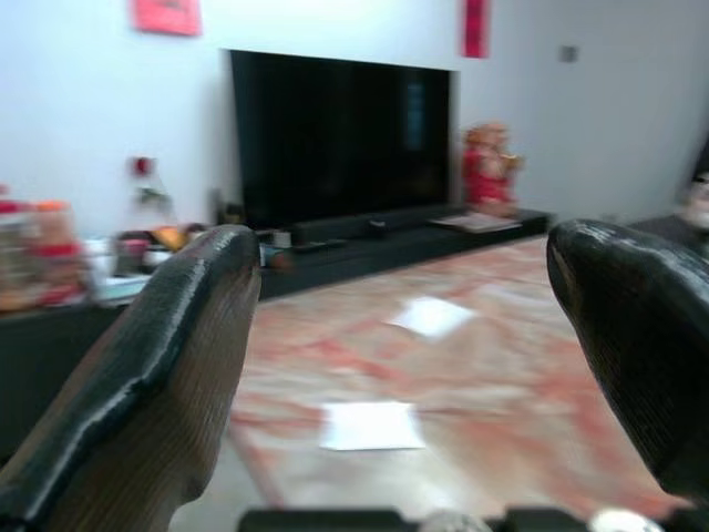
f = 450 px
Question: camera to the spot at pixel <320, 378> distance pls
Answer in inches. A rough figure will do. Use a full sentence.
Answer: Judging by eye, the spot at pixel <320, 378> is 18 inches from the camera.

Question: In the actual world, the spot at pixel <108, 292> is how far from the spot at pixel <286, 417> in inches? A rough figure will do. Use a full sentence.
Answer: Taking depth into account, the spot at pixel <108, 292> and the spot at pixel <286, 417> are 33 inches apart.

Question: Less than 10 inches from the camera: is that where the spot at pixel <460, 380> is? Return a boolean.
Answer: false

